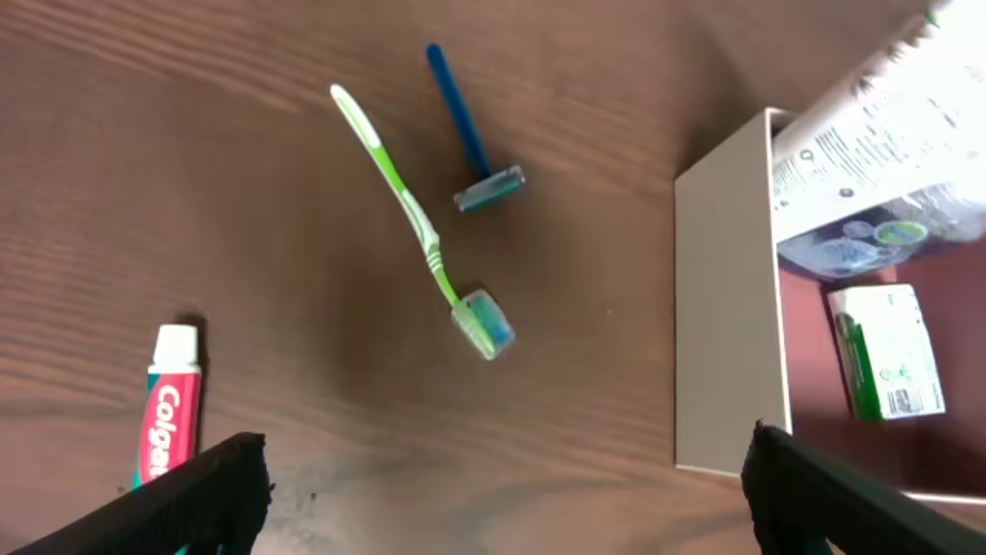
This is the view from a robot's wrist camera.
Suppose the arm on whichever side of the frame is closer handles the green-and-white box at pixel (889, 353). Is that the left-side arm?
no

Suppose a robot must pull the red Colgate toothpaste tube, not push it, so it lines up with the image centre. Which side of the red Colgate toothpaste tube should the gripper hold, left or right?
right

